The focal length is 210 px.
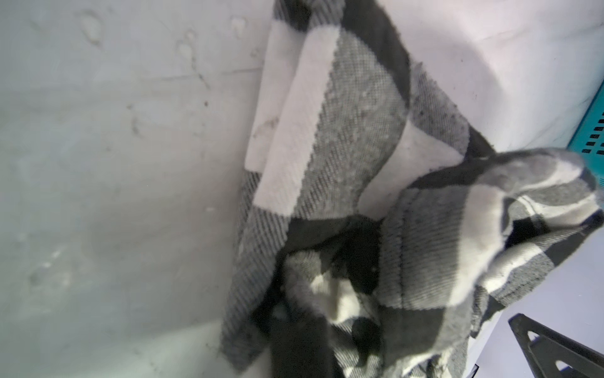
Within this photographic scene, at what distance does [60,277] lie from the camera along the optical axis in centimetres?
5.8

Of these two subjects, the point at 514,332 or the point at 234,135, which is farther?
the point at 514,332

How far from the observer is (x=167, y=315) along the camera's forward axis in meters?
0.08

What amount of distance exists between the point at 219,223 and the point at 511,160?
0.356 feet

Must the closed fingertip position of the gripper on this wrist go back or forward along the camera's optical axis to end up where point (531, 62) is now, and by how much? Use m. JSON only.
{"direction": "forward", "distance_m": 0.072}

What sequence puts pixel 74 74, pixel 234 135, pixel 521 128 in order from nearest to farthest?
1. pixel 74 74
2. pixel 234 135
3. pixel 521 128

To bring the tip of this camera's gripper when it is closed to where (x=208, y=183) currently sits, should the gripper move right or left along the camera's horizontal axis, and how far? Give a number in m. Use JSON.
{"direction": "left", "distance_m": 0.029}

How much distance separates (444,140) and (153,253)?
11.4cm

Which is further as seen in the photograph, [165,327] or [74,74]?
[165,327]

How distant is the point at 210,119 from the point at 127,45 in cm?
2.3

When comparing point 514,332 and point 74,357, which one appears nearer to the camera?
point 74,357

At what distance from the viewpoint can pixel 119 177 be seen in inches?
2.27

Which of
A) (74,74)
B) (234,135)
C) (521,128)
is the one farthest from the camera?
(521,128)

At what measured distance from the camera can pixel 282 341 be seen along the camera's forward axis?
2.29 inches

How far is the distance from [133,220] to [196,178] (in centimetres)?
2.1

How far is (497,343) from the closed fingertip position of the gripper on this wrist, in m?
0.83

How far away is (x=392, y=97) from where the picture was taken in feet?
0.22

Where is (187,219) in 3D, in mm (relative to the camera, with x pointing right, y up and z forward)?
(-37, -10, 70)

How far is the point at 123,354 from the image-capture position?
0.240ft

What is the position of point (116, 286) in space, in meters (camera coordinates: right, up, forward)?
(-0.056, -0.029, 0.066)

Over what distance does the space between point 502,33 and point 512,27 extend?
1.3 centimetres

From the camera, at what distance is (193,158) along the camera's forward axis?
65 millimetres

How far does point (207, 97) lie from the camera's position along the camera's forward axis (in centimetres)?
6.2

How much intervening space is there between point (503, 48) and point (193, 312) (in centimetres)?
22.4

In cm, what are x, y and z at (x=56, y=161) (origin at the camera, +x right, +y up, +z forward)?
(-5.8, 0.6, 5.1)

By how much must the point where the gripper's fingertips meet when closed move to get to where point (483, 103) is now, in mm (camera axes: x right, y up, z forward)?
(129, 104, 52)

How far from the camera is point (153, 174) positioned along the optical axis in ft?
0.20
